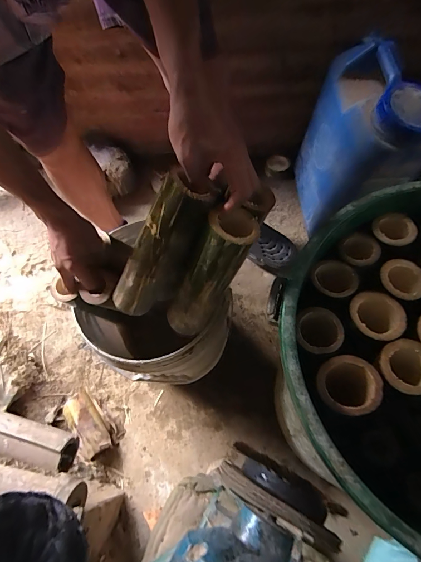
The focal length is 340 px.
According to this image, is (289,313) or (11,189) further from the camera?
(11,189)

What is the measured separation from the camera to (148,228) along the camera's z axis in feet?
1.408

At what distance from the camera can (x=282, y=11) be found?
2.598 feet

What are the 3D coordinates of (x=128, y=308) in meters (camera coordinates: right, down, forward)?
(-0.125, 0.041, 0.518)

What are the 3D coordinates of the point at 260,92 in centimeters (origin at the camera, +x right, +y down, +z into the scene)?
(14.1, -52.5, 95.2)

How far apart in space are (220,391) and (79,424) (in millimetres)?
352

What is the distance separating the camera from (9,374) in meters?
0.904

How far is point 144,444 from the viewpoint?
2.763 ft

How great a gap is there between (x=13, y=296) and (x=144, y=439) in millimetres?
606

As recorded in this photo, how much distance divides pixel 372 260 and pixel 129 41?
754 millimetres

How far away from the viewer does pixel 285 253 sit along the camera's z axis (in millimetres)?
922

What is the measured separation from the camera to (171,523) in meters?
0.485

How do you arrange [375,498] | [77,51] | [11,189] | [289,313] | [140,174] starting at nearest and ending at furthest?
[375,498]
[289,313]
[11,189]
[77,51]
[140,174]

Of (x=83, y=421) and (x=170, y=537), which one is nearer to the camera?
(x=170, y=537)

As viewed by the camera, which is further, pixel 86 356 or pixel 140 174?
pixel 140 174

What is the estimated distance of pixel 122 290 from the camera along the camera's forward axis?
1.671 ft

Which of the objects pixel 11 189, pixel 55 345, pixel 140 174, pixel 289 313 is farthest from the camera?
pixel 140 174

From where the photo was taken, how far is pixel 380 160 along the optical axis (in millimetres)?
675

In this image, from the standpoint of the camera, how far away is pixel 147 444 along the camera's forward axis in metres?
0.841

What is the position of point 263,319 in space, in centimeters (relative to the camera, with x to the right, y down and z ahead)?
(14.7, 10.7, 95.4)

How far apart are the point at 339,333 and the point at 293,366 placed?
0.094m

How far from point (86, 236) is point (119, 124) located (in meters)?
0.654

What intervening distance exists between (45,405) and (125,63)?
2.958 feet
